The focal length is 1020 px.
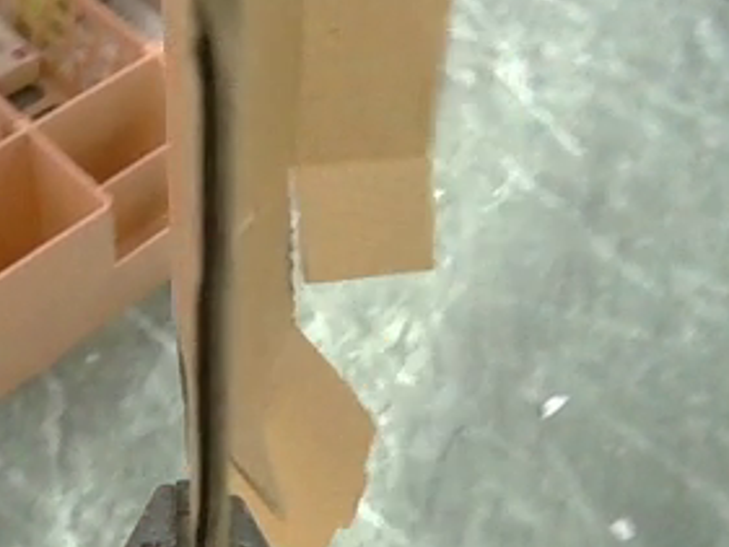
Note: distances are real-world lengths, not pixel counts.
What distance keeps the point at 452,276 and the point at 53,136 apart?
0.23m

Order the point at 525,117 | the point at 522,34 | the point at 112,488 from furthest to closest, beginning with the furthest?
the point at 522,34 > the point at 525,117 > the point at 112,488

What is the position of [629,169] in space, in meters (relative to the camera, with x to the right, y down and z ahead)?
(0.155, -0.060, 0.645)

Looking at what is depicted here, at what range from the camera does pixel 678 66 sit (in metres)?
0.71

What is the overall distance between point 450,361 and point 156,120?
0.668 feet

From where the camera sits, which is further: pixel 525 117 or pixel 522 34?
pixel 522 34

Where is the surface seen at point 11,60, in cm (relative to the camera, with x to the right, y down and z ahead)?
(-20.9, -12.7, 59.7)

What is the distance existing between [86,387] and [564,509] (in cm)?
24.1

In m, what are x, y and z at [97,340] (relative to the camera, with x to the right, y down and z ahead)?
(-0.138, 0.034, 0.513)

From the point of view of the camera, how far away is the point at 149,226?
0.55m

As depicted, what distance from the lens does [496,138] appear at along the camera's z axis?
2.111ft

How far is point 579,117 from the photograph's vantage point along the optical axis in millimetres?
667

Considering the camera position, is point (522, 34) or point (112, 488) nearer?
point (112, 488)

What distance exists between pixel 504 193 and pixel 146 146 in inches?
8.23

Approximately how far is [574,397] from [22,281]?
0.28 m

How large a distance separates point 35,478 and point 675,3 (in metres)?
0.54

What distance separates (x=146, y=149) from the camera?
0.56m

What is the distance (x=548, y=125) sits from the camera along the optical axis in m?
0.66

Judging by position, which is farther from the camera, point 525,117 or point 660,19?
point 660,19

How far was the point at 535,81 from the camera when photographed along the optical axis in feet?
2.23

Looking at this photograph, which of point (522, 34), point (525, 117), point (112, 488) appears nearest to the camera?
point (112, 488)

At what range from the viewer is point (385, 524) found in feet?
1.57

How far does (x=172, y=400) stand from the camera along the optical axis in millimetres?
499
